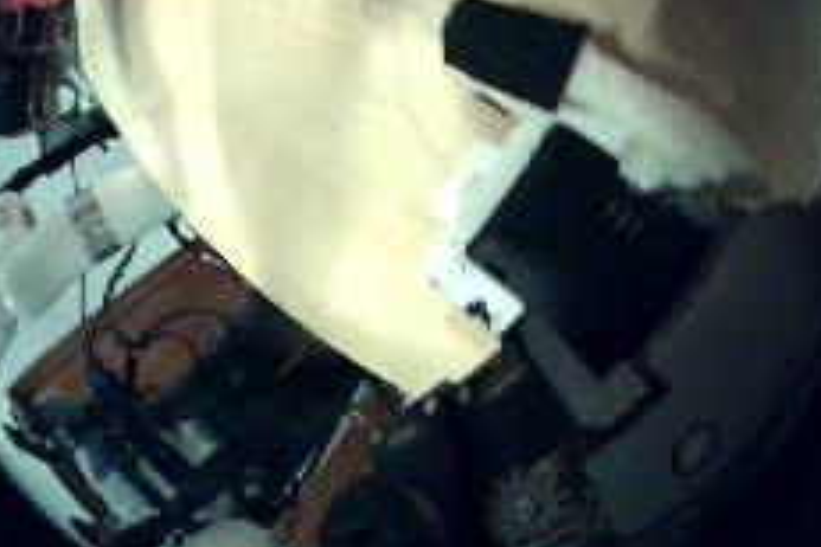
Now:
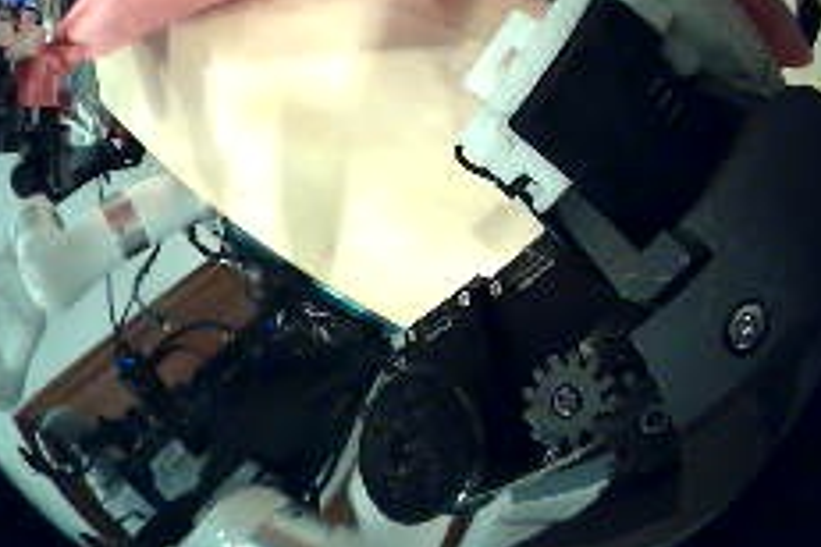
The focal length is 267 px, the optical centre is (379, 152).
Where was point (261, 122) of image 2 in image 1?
[212, 139]
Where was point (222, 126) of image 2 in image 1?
[174, 132]
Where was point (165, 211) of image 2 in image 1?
[136, 212]
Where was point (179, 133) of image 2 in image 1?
[140, 129]
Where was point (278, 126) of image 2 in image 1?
[233, 149]
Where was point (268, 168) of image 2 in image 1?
[227, 198]
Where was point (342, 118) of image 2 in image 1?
[319, 161]
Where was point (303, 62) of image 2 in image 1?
[257, 58]
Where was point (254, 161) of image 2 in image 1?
[211, 184]
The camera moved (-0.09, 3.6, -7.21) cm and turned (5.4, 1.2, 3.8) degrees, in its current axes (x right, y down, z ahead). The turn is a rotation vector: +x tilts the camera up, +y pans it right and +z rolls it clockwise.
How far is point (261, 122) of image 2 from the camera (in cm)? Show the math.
In image 1: (212, 139)
Lens distortion: too large to triangulate
Depth by eye ~ 20.6 cm
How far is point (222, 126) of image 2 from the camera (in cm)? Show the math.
In image 1: (174, 132)
Lens distortion: too large to triangulate
Depth by eye ~ 23.3 cm
